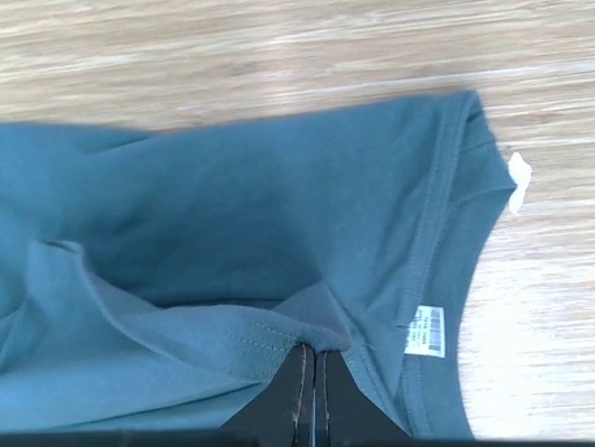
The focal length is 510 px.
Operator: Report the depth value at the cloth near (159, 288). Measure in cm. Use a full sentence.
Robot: Looking through the camera, the cloth near (159, 288) is about 28.3 cm away.
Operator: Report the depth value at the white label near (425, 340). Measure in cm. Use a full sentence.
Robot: Looking through the camera, the white label near (425, 340) is about 26.9 cm away.
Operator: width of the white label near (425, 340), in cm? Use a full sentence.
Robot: For the white label near (425, 340), the width is 1.8 cm.
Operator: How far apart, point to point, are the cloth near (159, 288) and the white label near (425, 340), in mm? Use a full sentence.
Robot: Going straight from the cloth near (159, 288) to the white label near (425, 340) covers 148 mm.
